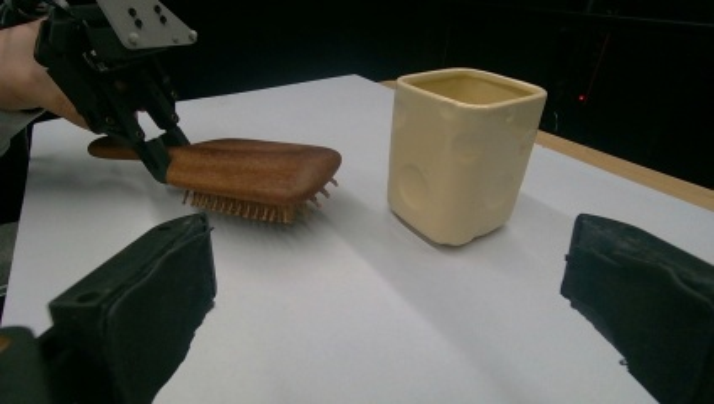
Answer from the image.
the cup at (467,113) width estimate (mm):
98
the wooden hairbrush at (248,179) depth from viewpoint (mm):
254
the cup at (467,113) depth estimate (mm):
210
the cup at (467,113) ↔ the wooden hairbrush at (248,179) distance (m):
0.150
